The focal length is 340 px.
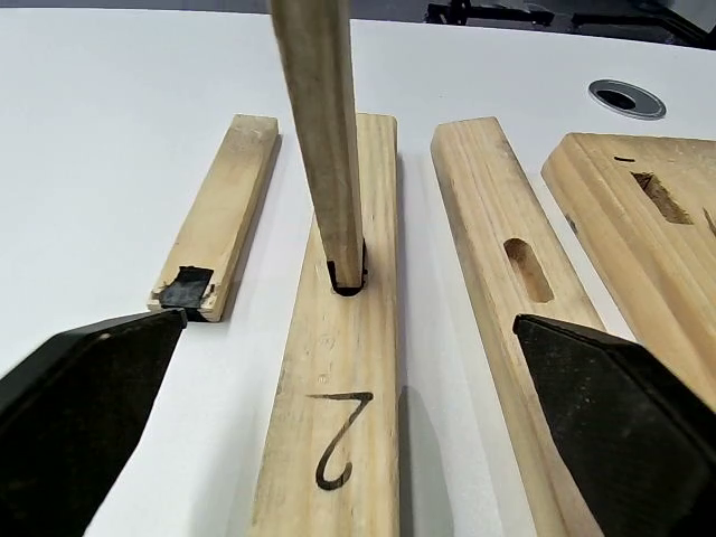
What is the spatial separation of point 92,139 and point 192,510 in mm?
208

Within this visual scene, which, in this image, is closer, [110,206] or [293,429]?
[293,429]

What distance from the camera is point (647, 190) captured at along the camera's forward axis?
16.8 cm

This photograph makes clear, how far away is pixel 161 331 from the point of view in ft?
0.271

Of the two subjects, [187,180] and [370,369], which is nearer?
[370,369]

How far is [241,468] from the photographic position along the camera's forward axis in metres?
0.106

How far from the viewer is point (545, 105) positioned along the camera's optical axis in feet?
0.832

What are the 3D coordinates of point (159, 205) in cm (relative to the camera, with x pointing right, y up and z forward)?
(-9.9, 4.4, 17.0)

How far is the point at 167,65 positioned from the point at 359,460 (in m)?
0.297

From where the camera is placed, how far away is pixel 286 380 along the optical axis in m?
0.107

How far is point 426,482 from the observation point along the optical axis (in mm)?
108

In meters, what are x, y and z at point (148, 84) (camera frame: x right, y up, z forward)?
(-0.143, 0.143, 0.232)

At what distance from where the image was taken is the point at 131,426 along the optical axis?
0.236 feet

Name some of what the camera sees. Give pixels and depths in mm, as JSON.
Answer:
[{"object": "crossbar", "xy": [318, 134], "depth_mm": 56}]

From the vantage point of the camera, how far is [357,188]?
0.075 m

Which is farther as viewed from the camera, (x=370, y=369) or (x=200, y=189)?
(x=200, y=189)

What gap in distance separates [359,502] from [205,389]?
65 millimetres

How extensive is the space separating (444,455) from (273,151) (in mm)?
181
